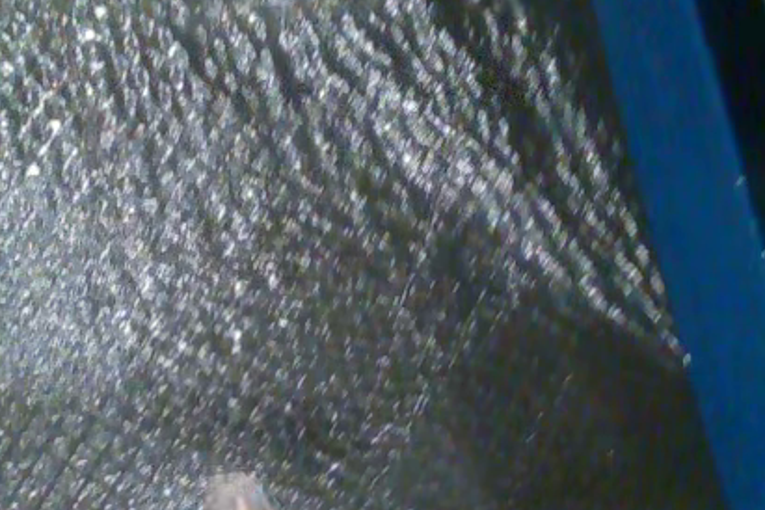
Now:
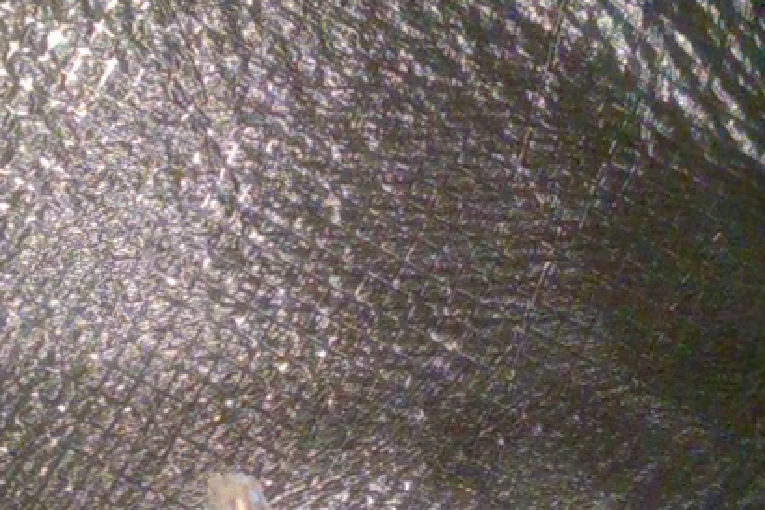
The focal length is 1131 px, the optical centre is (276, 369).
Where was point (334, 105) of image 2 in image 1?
[239, 247]
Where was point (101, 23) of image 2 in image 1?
[34, 165]
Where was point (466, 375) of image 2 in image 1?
[346, 492]
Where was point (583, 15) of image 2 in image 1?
[460, 181]
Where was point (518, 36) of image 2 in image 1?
[403, 196]
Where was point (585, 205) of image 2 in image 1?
[456, 346]
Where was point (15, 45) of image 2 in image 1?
out of view
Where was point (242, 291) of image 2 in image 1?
[150, 411]
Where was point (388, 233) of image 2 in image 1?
[282, 364]
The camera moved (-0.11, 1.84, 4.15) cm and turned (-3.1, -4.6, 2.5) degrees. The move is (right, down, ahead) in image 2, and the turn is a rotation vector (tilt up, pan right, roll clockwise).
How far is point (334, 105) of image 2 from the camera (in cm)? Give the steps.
Same point in image 1: (239, 247)
Lens distortion: small
Without the rotation = (239, 247) rotated by (3.1, 4.6, -2.5) degrees = (323, 184)
Disparity in y = 184 − 105 = 79 px
Pixels from centre = 184 − 369 = -185 px
Depth = (focal length × move down − pixels from centre × move ahead) ÷ disparity = (1131 × 1.84 − (-185) × 4.15) ÷ 79 = (2081.04 − (-767.75)) ÷ 79 = 2848.79 ÷ 79 = 36.1 cm
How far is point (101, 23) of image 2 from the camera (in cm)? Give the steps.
Same point in image 1: (34, 165)
Lens distortion: small
Without the rotation = (34, 165) rotated by (3.1, 4.6, -2.5) degrees = (116, 113)
Disparity in y = 113 − 23 = 90 px
Pixels from centre = 113 − 369 = -256 px
Depth = (focal length × move down − pixels from centre × move ahead) ÷ disparity = (1131 × 1.84 − (-256) × 4.15) ÷ 90 = (2081.04 − (-1062.4)) ÷ 90 = 3143.44 ÷ 90 = 34.9 cm
